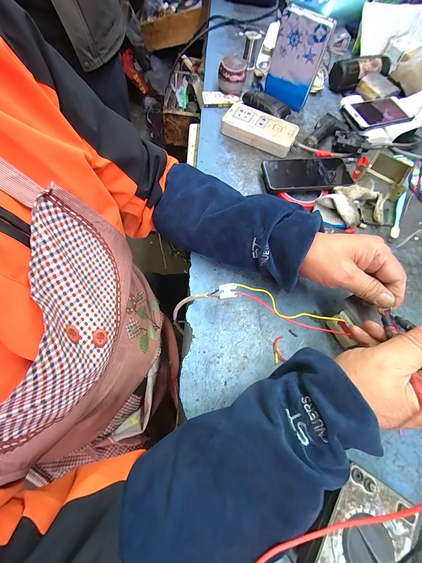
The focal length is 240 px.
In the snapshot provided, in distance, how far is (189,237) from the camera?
1.097 ft

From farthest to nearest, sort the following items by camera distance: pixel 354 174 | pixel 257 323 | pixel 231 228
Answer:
pixel 354 174 > pixel 257 323 > pixel 231 228

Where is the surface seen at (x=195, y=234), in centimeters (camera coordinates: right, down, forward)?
(-2.1, -6.5, 32.8)

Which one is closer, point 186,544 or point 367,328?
point 186,544

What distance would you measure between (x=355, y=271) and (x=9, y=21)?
363 mm

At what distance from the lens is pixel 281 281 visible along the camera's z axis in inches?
12.01

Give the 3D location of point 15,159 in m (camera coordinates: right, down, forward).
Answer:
(-0.142, -0.089, 0.174)

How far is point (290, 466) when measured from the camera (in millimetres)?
185

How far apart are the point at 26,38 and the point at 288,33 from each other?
1.577 feet

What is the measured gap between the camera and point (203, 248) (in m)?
0.333

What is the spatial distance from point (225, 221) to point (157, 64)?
1830 mm

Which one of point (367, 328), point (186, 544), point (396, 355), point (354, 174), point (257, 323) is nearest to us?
point (186, 544)

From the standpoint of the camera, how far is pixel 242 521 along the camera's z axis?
0.601 ft

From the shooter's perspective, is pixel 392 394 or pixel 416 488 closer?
pixel 392 394

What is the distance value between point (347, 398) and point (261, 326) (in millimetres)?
155

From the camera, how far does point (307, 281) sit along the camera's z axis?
378mm

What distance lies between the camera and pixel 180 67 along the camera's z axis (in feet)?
2.458

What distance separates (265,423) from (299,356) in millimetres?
79

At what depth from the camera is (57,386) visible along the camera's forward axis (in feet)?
0.584

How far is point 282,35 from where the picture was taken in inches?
18.24

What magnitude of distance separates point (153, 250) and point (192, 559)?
1.232 meters

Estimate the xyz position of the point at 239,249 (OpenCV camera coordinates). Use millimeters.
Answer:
(37, -42, 312)

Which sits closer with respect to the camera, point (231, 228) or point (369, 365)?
point (369, 365)
